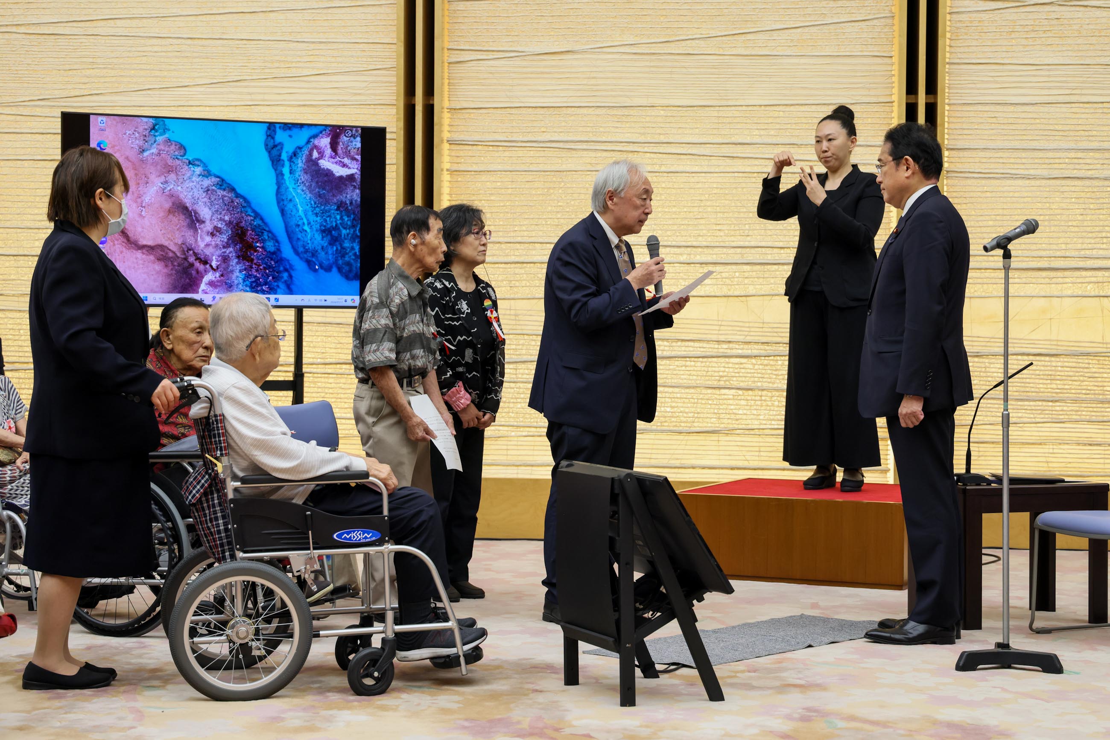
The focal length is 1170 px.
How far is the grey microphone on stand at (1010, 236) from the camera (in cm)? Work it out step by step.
Edges: (983, 250), (1038, 221)
True size ~ 17.7 cm
Size in pixels = sqrt((1038 - 983)**2 + (250 - 221)**2) = 62 px
Distance from the camera = focal length * true size / size in pixels = 1170 * 17.7 / 62 = 334.0 cm
